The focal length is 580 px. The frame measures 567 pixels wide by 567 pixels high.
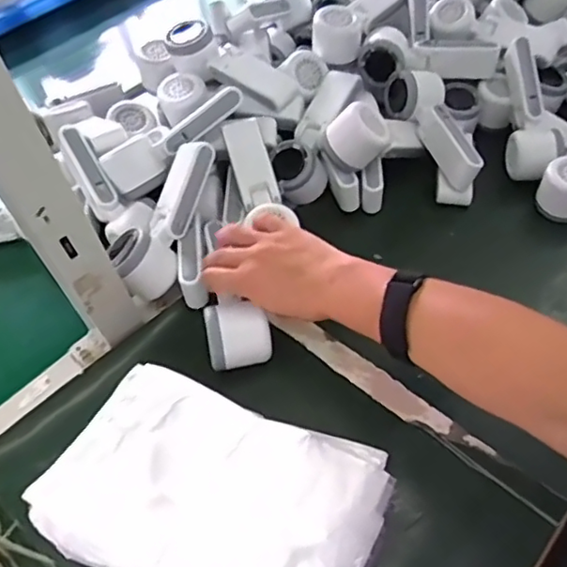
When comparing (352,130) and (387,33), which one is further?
(387,33)

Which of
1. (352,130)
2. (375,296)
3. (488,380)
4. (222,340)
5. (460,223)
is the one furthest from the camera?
(460,223)

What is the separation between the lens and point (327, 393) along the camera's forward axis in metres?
0.541

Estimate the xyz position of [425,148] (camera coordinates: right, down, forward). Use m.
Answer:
(0.168, -0.159, 0.680)

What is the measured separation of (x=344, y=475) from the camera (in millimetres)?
432

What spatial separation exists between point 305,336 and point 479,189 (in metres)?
0.280

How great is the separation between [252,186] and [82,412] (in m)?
0.276

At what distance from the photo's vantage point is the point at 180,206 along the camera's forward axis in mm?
602

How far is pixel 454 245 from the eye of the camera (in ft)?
2.177

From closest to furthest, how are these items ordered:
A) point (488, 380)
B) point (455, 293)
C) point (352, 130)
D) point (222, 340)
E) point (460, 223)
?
point (488, 380) → point (455, 293) → point (222, 340) → point (352, 130) → point (460, 223)

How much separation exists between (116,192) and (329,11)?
327mm

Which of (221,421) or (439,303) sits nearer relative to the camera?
(439,303)

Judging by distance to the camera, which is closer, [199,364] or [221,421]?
[221,421]

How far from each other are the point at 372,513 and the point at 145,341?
280 millimetres

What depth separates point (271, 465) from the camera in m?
0.432

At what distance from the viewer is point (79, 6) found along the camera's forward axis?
1.054m

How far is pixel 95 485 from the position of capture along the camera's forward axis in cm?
44.0

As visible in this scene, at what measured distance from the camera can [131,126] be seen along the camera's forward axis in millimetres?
733

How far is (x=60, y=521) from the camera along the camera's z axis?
1.413 ft

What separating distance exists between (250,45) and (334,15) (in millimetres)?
142

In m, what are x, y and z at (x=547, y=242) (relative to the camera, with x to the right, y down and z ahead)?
(0.301, -0.047, 0.641)

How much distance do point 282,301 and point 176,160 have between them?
21.2 centimetres

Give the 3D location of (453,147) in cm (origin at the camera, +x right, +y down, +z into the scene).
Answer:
(19.2, -15.3, 64.5)
